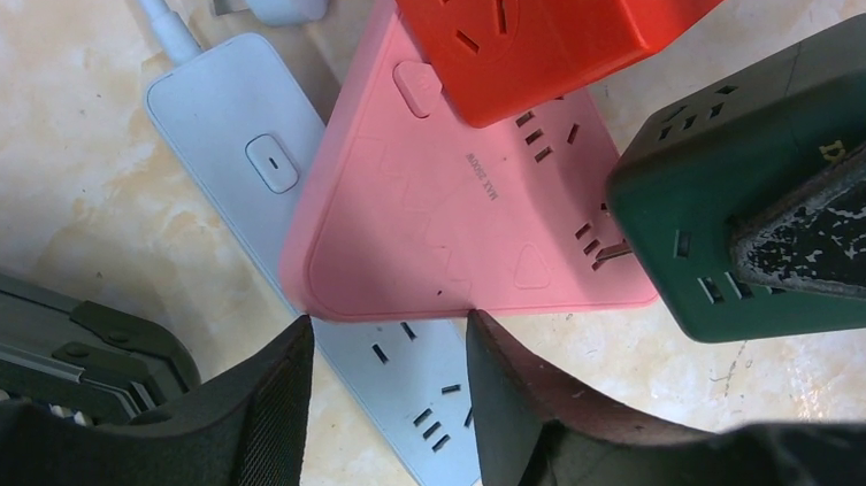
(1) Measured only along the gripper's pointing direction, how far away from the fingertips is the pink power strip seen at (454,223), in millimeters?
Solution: The along-axis distance from the fingertips to the pink power strip seen at (454,223) works out to 20 mm.
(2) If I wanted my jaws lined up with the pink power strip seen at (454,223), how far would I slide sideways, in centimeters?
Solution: Taken left-right from the claw, the pink power strip seen at (454,223) is located 1.8 cm right.
